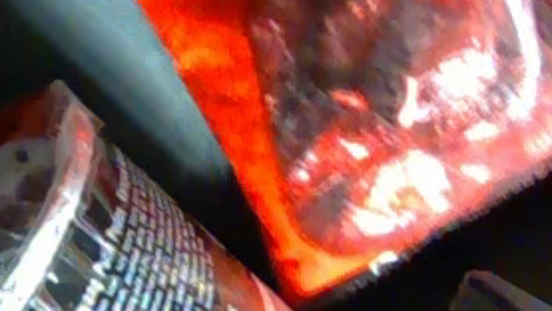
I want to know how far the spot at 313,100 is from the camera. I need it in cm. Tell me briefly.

11.2 centimetres, roughly.

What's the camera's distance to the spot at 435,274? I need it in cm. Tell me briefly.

Approximately 18.0 centimetres.

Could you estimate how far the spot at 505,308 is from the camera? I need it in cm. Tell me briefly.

I'd say 8.9 centimetres.

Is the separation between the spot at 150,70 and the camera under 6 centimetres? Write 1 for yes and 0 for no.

0

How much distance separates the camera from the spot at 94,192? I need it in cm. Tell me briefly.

Somewhere near 9.3 centimetres.

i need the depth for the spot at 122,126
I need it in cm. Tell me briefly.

I'd say 14.4 centimetres.

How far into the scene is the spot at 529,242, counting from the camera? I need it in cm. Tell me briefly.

Looks like 17.4 centimetres.

